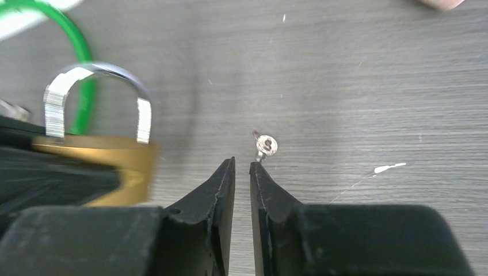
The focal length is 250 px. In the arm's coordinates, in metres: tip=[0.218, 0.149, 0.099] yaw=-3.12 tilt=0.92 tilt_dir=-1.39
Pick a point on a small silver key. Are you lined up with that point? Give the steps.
Small silver key: at (266, 145)
Spot straight below the gripper: (260, 159)
Offset right in the image ~ 0.005 m
Offset up in the image ~ 0.013 m
Image right, in the arm's axes = (cos(yaw), sin(yaw)) = (cos(-3.12), sin(-3.12)) = (-1.000, -0.022)
Image up, in the arm's axes = (-sin(yaw), cos(yaw)) = (0.022, -1.000)
Move = offset right * image right + offset up * image up = 0.005 * (-1.000, -0.022) + 0.013 * (0.022, -1.000) = (-0.005, -0.013) m
New position = tip + move = (0.218, 0.149) + (-0.005, -0.013) = (0.213, 0.136) m
Length of the move = sqrt((-0.005)**2 + (-0.013)**2) = 0.014 m
Lined up (within 0.02 m)? 0.014 < 0.02, so yes
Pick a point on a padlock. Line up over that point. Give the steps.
Padlock: at (122, 152)
Spot straight below the gripper: (260, 159)
Offset right in the image ~ -0.078 m
Offset up in the image ~ 0.008 m
Image right, in the arm's axes = (cos(yaw), sin(yaw)) = (cos(-3.12), sin(-3.12)) = (-1.000, -0.022)
Image up, in the arm's axes = (-sin(yaw), cos(yaw)) = (0.022, -1.000)
Move = offset right * image right + offset up * image up = -0.078 * (-1.000, -0.022) + 0.008 * (0.022, -1.000) = (0.078, -0.006) m
New position = tip + move = (0.218, 0.149) + (0.078, -0.006) = (0.296, 0.143) m
Length of the move = sqrt(0.078**2 + (-0.006)**2) = 0.078 m
Already lined up (within 0.02 m)? 0.078 >= 0.02, so no
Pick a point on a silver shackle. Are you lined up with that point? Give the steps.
Silver shackle: at (80, 71)
Spot straight below the gripper: (260, 159)
Offset right in the image ~ -0.084 m
Offset up in the image ~ 0.053 m
Image right, in the arm's axes = (cos(yaw), sin(yaw)) = (cos(-3.12), sin(-3.12)) = (-1.000, -0.022)
Image up, in the arm's axes = (-sin(yaw), cos(yaw)) = (0.022, -1.000)
Move = offset right * image right + offset up * image up = -0.084 * (-1.000, -0.022) + 0.053 * (0.022, -1.000) = (0.085, -0.051) m
New position = tip + move = (0.218, 0.149) + (0.085, -0.051) = (0.303, 0.098) m
Length of the move = sqrt(0.085**2 + (-0.051)**2) = 0.099 m
Lined up (within 0.02 m)? 0.099 >= 0.02, so no
